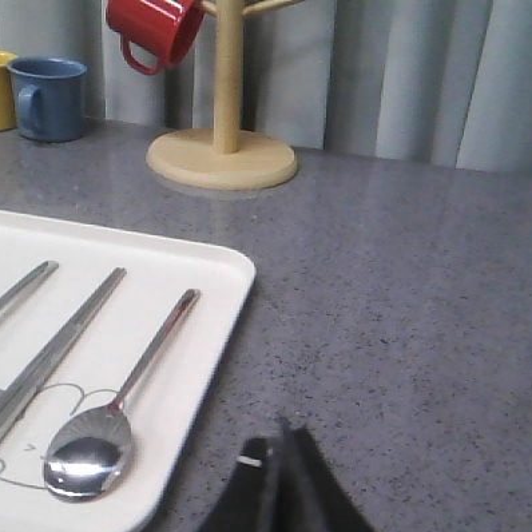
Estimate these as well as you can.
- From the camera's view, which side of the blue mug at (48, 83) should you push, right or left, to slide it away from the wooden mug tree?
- Right
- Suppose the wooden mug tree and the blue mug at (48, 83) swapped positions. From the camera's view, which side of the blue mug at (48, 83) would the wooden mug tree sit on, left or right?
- Left
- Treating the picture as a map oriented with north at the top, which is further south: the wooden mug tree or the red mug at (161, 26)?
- The wooden mug tree
